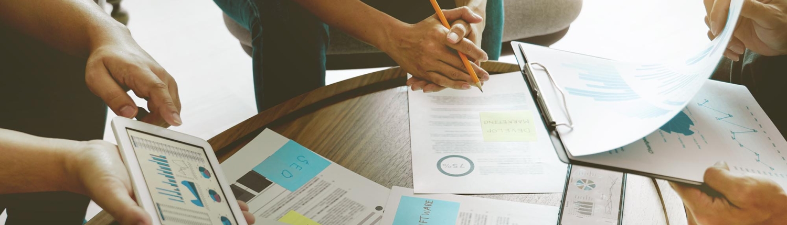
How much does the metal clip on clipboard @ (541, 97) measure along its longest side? 0.11 m
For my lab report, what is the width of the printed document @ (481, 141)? 0.22 m
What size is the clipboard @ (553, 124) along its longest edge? 0.27 m
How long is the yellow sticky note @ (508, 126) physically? 0.08 m
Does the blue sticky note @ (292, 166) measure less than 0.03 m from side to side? No
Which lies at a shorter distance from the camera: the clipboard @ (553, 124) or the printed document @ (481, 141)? The clipboard
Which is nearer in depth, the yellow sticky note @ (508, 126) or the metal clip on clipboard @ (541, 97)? The metal clip on clipboard
